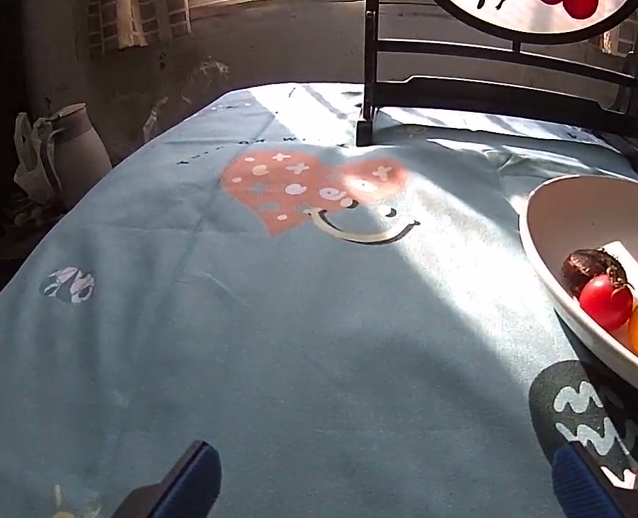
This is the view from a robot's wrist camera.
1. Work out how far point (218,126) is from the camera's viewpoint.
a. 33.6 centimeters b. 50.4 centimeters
b
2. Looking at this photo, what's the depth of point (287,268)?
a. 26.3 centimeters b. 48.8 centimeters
a
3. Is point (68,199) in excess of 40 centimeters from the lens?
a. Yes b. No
a
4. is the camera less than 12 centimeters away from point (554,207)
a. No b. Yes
a
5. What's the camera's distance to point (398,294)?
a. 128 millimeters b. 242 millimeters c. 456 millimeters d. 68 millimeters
b
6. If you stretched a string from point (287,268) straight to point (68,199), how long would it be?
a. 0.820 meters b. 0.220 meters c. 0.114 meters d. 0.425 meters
a
